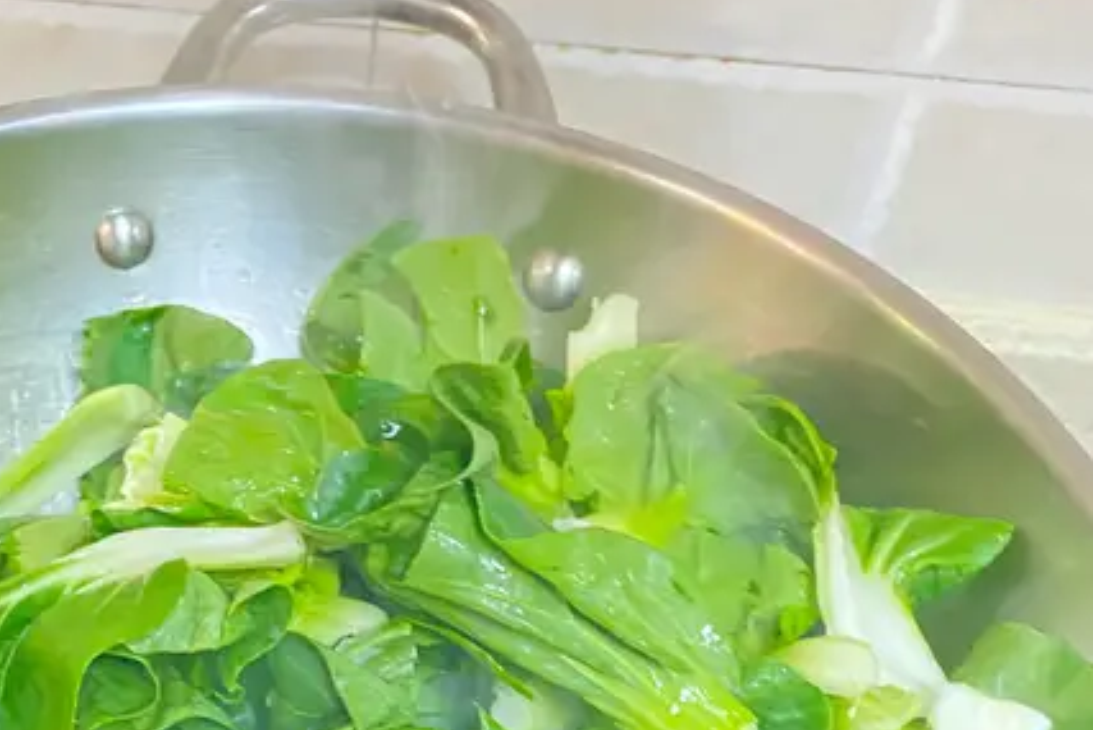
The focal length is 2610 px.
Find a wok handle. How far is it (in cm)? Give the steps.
Pixel: (369, 6)
Opposite edges: (195, 21), (533, 47)
Span in the image = √((533 - 195)² + (47 - 21)²) = 339 px
True span ≈ 8.0 cm
Depth = focal length · true span / span in the image = 2610 · 8.0 / 339 = 61.6 cm
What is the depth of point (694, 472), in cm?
59.5
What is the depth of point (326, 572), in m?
0.578
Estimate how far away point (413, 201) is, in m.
0.648
